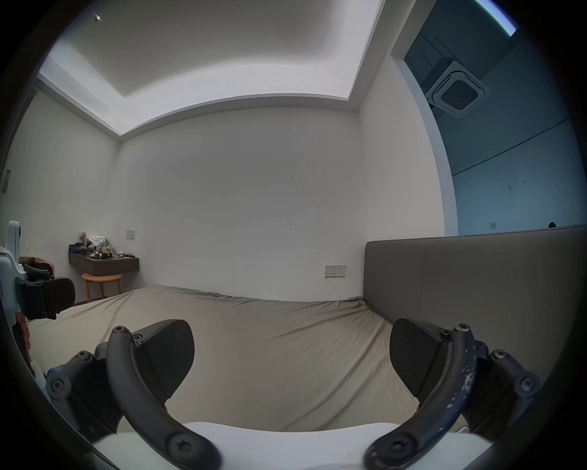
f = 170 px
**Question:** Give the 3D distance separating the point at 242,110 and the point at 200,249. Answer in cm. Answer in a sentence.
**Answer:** In the real scene, the point at 242,110 and the point at 200,249 are separated by 149.2 centimeters, point to point.

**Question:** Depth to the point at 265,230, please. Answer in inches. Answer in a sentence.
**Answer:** In this image, the depth of the point at 265,230 is roughly 55.6 inches.

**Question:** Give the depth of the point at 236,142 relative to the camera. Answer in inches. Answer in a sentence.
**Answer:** The z-distance from the camera to the point at 236,142 is 57.6 inches.

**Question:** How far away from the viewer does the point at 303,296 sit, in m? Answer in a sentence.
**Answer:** The depth of the point at 303,296 is 1.382 meters.

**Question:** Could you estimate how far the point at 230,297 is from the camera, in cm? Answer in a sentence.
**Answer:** Relative to the camera, the point at 230,297 sits at a depth of 136.9 centimeters.

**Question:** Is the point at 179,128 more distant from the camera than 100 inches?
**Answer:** no

